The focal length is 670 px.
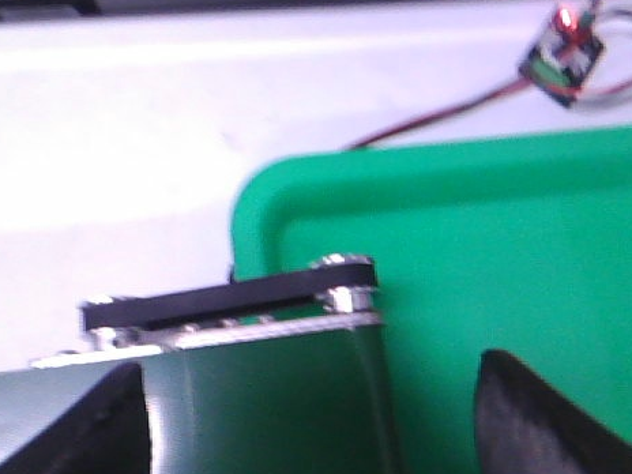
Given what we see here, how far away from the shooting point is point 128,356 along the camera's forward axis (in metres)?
0.236

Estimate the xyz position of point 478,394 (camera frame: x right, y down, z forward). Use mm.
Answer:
(27, 26, 113)

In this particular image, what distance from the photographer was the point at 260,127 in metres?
0.342

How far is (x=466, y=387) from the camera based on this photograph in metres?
0.317

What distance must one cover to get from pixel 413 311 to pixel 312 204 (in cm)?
7.0

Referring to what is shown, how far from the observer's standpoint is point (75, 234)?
0.312 meters

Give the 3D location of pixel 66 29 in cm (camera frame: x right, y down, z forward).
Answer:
(-13.0, -10.8, 34.7)

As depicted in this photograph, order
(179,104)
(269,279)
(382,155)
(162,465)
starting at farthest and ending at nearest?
(179,104) → (382,155) → (269,279) → (162,465)

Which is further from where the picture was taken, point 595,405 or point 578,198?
point 578,198

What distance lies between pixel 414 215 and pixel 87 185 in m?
0.160

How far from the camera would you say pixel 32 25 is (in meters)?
0.345

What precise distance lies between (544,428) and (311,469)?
0.159m

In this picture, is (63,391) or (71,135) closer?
(63,391)

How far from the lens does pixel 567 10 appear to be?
1.246ft

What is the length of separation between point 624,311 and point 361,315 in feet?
0.523

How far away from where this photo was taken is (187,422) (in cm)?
23.2

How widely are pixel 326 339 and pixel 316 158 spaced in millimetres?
96

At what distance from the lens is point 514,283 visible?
1.096 feet

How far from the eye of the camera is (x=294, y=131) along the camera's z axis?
1.125 ft

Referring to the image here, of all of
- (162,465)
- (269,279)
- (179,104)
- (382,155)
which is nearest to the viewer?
(162,465)

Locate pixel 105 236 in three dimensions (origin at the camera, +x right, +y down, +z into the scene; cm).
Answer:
(-9.8, 0.0, 31.3)

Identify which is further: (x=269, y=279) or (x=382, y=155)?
(x=382, y=155)

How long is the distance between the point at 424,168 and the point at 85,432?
0.806 feet
